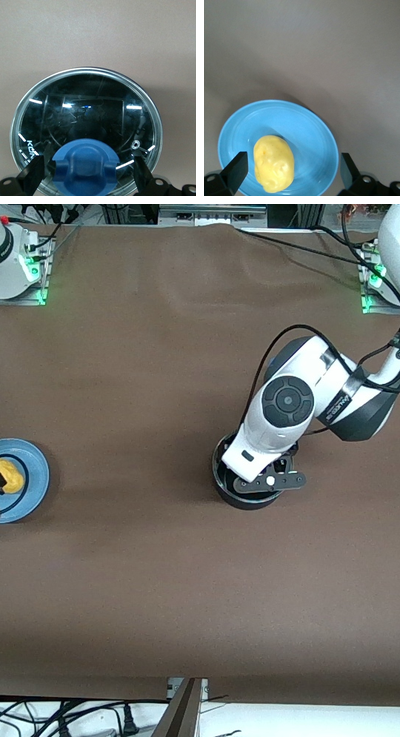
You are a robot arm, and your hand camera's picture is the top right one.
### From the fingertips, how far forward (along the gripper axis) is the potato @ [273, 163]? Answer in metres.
Looks like 0.056 metres.

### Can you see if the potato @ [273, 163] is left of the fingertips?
yes

